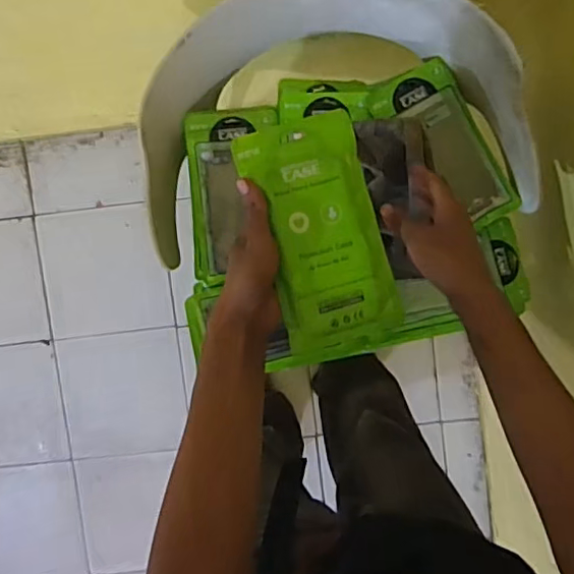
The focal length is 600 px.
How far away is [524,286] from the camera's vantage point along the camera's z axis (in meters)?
0.777

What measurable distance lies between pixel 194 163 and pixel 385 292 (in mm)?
326

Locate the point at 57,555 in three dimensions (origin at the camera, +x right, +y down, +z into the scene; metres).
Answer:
(-0.587, 0.686, 1.542)

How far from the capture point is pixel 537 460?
1.535ft

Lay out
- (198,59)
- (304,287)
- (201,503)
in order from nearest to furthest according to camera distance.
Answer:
(201,503) → (304,287) → (198,59)

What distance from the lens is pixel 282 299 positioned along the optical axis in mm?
567

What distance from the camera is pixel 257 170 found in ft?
1.822

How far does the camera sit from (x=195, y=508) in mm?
462

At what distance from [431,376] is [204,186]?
3.061 feet

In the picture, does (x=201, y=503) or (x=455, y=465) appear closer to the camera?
(x=201, y=503)

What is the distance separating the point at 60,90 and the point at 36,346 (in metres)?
0.616

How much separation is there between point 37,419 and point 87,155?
661 mm

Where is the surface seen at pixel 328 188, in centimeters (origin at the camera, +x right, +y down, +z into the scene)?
(3.9, -9.2, 56.4)

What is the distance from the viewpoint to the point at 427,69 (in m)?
0.753

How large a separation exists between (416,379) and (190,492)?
110.2cm

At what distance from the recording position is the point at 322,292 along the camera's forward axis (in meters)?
0.565

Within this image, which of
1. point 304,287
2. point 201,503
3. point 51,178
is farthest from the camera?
point 51,178

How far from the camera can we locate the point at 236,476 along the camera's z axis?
1.570 feet

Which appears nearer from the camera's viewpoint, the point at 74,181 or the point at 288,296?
the point at 288,296

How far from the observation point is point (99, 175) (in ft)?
4.720

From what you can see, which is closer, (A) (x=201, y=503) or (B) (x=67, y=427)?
(A) (x=201, y=503)

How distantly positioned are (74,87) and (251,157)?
78.6 centimetres

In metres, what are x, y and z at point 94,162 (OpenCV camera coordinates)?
(-0.458, -0.296, 1.433)
